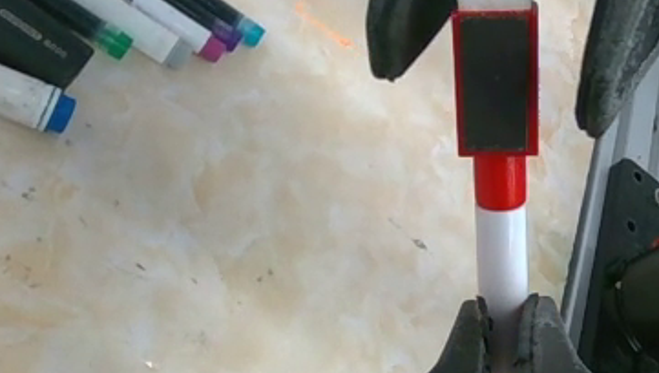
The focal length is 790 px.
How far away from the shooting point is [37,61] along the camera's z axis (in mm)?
295

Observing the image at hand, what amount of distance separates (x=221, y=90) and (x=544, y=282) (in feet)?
0.587

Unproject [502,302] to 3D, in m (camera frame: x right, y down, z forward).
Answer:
(0.031, 0.020, 0.136)

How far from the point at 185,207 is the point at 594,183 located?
0.789 feet

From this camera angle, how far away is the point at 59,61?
29.8 cm

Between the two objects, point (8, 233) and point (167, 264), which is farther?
point (167, 264)

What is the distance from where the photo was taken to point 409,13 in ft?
0.423

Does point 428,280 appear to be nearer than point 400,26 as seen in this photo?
No

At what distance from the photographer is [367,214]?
349 millimetres

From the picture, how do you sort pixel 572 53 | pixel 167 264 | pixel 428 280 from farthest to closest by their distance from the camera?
pixel 572 53
pixel 428 280
pixel 167 264

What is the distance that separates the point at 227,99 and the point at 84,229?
0.271ft

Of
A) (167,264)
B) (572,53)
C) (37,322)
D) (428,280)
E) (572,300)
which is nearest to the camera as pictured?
(37,322)

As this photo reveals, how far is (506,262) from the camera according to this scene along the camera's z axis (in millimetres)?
135

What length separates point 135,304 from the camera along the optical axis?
11.21 inches

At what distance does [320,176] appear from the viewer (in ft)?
1.138

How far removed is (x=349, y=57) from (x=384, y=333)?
13.6 cm

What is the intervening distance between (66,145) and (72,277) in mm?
48

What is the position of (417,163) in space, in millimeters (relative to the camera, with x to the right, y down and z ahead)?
(43, -11, 378)

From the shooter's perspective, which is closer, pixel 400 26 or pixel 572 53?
pixel 400 26

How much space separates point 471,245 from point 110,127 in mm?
164

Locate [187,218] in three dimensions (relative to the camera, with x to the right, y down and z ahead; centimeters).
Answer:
(-5.0, 1.2, 30.8)

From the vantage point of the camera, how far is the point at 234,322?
29.8 centimetres

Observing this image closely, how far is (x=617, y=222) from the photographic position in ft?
1.385
